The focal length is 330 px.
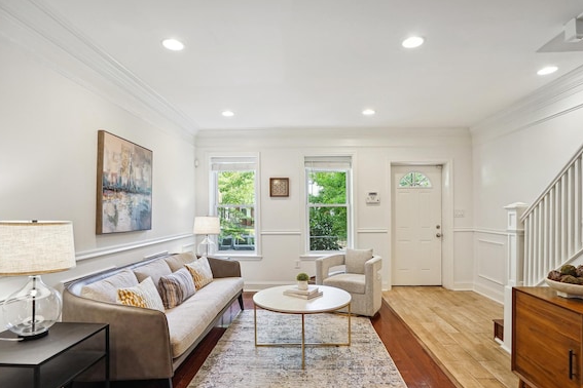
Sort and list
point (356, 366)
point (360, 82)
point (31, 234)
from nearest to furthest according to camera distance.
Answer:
point (31, 234), point (356, 366), point (360, 82)

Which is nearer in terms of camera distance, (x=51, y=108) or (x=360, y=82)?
(x=51, y=108)

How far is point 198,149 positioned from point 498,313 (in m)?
4.77

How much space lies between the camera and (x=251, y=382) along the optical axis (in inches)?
93.8

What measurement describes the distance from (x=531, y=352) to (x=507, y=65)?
92.3 inches

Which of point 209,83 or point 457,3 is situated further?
point 209,83

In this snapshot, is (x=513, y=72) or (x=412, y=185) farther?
(x=412, y=185)

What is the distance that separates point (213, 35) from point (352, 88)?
5.24 feet

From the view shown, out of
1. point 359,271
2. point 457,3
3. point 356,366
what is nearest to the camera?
point 457,3

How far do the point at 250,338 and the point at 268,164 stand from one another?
2770 mm

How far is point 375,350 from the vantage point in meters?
2.89

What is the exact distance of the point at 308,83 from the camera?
10.8ft

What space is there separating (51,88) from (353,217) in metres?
4.03

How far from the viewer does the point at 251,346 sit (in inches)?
118

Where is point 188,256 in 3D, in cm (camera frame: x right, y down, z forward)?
(-125, 76, 400)

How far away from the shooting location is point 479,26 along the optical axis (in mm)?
2248

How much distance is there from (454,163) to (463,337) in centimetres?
285

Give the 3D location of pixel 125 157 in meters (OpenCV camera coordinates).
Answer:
(-1.58, -0.35, 3.16)

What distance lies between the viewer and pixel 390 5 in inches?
80.0

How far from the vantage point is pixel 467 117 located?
14.8 ft

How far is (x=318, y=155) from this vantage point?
5189 millimetres

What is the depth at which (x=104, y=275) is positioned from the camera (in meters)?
2.59

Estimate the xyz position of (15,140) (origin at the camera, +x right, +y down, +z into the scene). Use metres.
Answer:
(-1.66, -0.33, 2.01)
